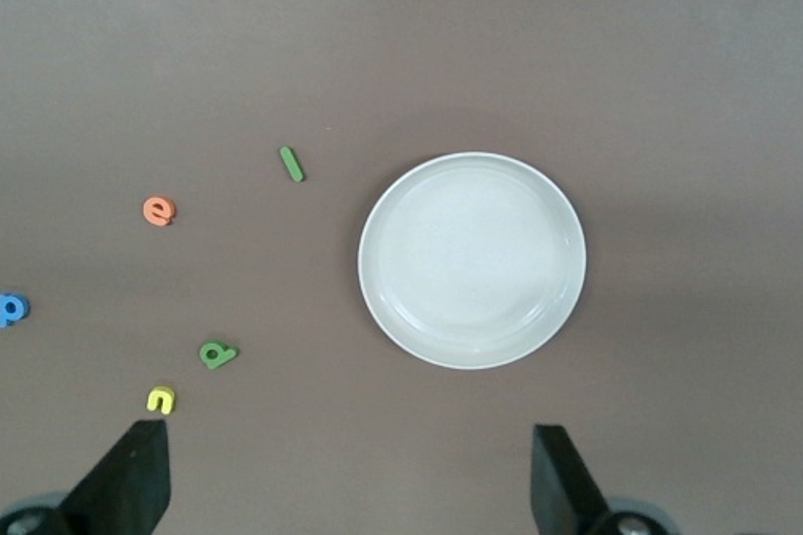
The approach-axis offset between the TCP and the beige plate at pixel (473, 261) is 40 centimeters.
Compared with the fingertips, the beige plate at pixel (473, 261) sits off to the side by 8 centimeters right.
